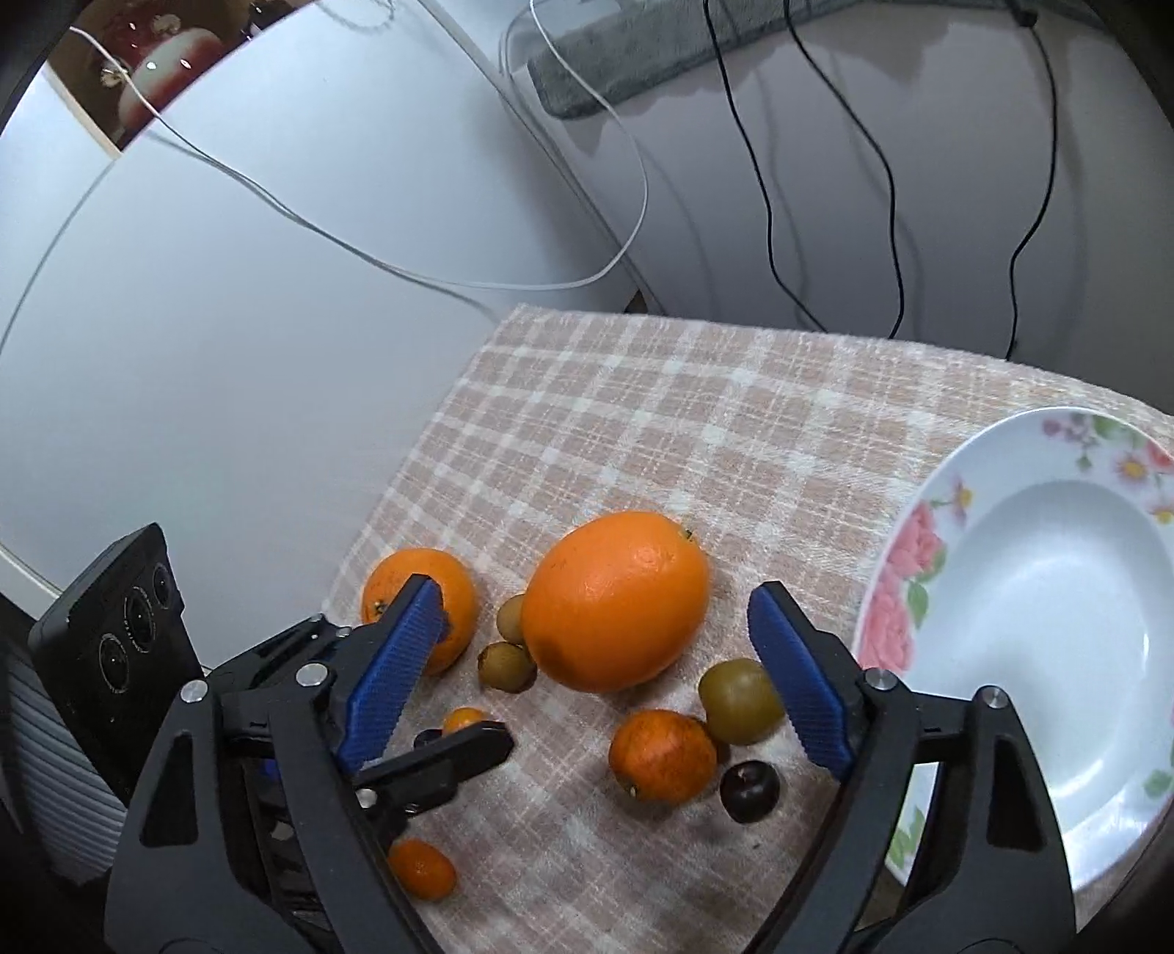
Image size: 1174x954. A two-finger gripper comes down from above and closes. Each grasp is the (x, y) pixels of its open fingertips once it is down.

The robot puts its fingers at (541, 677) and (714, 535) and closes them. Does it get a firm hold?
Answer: Yes

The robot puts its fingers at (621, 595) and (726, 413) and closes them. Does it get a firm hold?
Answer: No

